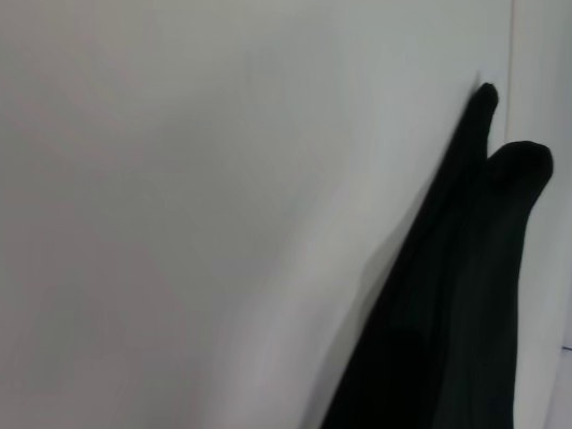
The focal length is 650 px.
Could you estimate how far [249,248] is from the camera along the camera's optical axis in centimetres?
14.6

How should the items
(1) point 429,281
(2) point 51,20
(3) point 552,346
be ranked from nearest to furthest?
(2) point 51,20
(1) point 429,281
(3) point 552,346

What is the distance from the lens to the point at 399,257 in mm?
250

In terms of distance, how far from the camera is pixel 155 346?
0.121 meters

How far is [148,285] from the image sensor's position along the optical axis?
0.117m

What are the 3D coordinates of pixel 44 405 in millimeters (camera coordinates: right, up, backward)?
(-37, -29, -99)

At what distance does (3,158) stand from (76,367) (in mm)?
37

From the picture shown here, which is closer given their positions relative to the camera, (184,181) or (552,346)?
(184,181)

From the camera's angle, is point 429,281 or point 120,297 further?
point 429,281

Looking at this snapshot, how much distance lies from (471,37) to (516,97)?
0.421 ft

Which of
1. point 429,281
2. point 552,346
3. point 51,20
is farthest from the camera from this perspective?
point 552,346

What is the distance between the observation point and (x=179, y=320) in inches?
4.98

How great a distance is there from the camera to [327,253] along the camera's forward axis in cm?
18.4

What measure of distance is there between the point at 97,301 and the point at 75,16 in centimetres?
4.4

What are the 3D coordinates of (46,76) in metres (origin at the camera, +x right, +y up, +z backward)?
(-0.032, 0.018, -0.088)

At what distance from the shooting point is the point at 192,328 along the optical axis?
0.131 metres

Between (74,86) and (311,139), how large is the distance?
0.079 m

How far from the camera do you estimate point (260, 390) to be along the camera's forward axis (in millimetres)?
162

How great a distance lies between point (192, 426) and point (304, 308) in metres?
0.051

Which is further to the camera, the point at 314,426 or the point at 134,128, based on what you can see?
the point at 314,426

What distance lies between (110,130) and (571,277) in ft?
3.533

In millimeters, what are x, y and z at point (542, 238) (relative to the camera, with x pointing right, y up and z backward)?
(240, -22, -622)

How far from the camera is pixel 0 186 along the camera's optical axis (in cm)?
8.6
